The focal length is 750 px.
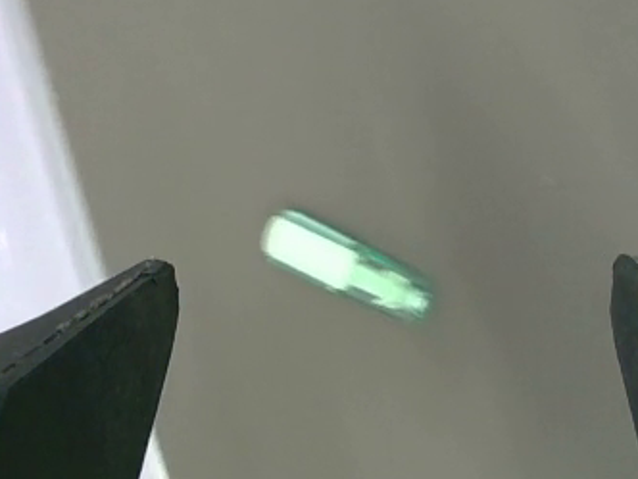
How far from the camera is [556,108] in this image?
298mm

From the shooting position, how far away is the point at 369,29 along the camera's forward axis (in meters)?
0.343

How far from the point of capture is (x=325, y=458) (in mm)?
364

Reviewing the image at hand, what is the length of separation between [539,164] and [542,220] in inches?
0.91

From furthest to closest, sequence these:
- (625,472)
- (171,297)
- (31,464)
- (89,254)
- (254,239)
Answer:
(89,254), (254,239), (625,472), (171,297), (31,464)

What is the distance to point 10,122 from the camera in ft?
1.700

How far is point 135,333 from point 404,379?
0.223m

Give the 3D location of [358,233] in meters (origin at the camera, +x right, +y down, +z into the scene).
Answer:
(0.019, -0.003, 0.350)

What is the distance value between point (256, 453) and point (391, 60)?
20.3 centimetres

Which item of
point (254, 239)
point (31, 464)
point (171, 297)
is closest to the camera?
point (31, 464)

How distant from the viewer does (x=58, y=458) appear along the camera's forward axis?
10.6 centimetres

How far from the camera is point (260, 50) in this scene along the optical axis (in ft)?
1.239

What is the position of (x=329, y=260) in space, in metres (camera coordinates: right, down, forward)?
(0.005, 0.009, 0.341)

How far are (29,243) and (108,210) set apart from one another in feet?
0.285

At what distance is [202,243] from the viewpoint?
400mm

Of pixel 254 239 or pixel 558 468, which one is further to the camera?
pixel 254 239

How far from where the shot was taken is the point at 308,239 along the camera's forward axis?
347 mm

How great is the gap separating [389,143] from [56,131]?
0.230 meters

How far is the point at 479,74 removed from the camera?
12.42 inches

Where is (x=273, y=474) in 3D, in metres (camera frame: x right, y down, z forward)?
(-0.021, 0.114, 0.380)

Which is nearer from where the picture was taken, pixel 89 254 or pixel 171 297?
pixel 171 297

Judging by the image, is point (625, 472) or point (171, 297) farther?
point (625, 472)

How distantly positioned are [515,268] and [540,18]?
0.105 metres
